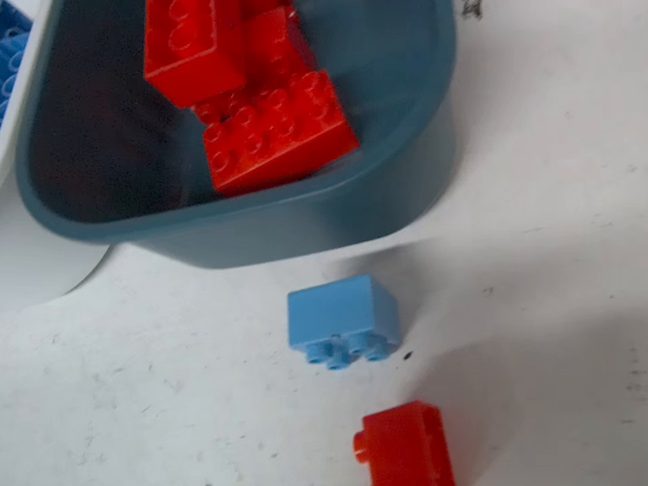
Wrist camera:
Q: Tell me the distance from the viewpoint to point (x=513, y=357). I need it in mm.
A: approximately 157 mm
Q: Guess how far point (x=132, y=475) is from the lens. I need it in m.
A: approximately 0.211 m
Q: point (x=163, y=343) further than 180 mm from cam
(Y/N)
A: Y
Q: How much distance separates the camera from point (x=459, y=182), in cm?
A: approximately 19.1 cm
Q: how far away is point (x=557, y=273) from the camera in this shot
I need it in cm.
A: approximately 15.9 cm
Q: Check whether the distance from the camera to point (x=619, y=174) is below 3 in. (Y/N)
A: N
